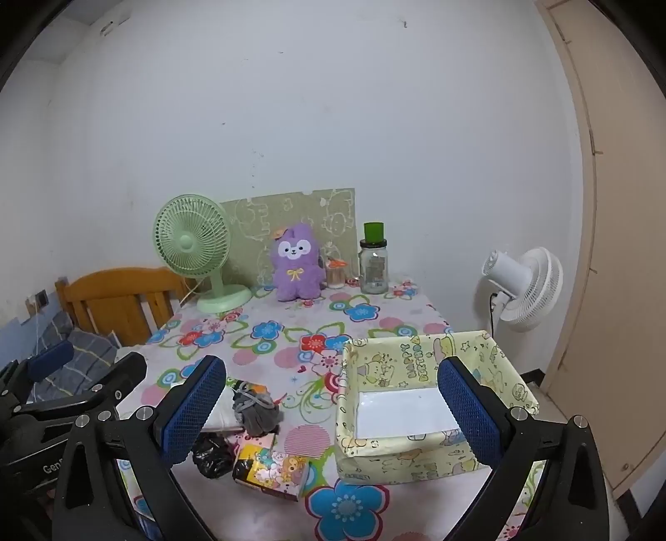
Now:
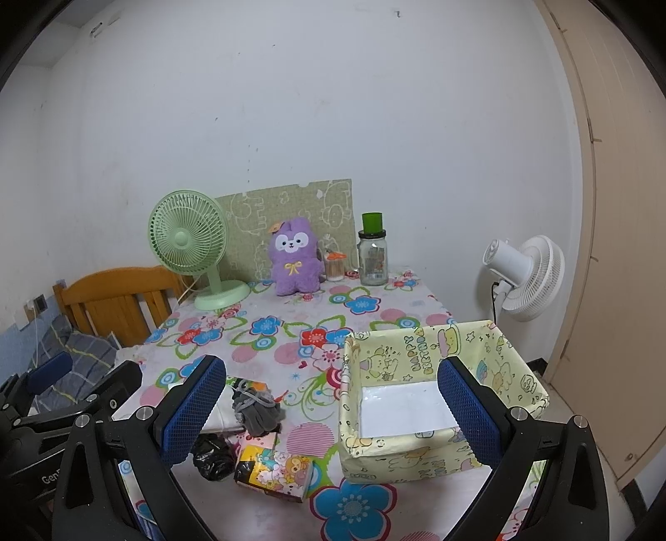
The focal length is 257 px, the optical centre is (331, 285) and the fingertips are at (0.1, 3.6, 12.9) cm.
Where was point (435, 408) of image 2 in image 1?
[428, 413]
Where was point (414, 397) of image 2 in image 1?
[409, 402]
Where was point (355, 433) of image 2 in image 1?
[351, 433]
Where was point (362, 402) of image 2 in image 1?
[359, 406]
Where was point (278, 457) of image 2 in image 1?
[276, 456]
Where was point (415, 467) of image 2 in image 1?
[407, 469]
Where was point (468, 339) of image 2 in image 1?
[463, 348]
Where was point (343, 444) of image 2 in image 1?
[339, 444]
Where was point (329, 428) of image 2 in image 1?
[325, 431]
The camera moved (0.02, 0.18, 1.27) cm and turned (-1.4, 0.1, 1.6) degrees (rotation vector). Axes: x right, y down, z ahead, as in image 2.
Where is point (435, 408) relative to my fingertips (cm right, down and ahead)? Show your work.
Match in image 1: (428, 413)
Lens distortion: too large to triangulate
Depth by eye ≈ 28.1 cm
Right of the camera ≈ 13.3 cm
Down from the camera ≈ 15.7 cm
Offset = (right, down, depth) - fingertips = (13.3, 15.7, 28.1) - (0.1, 3.6, 12.9) = (13.2, 12.1, 15.2) cm
If I closed now, would that point be between the fingertips? no
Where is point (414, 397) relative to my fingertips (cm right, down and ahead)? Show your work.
Match in image 1: (409, 402)
Lens distortion: too large to triangulate
Depth by eye ≈ 30.4 cm
Right of the camera ≈ 11.1 cm
Down from the camera ≈ 14.8 cm
Offset = (right, down, depth) - fingertips = (11.1, 14.8, 30.4) - (0.1, 3.6, 12.9) = (11.0, 11.2, 17.5) cm
If I closed now, would that point be between the fingertips? no
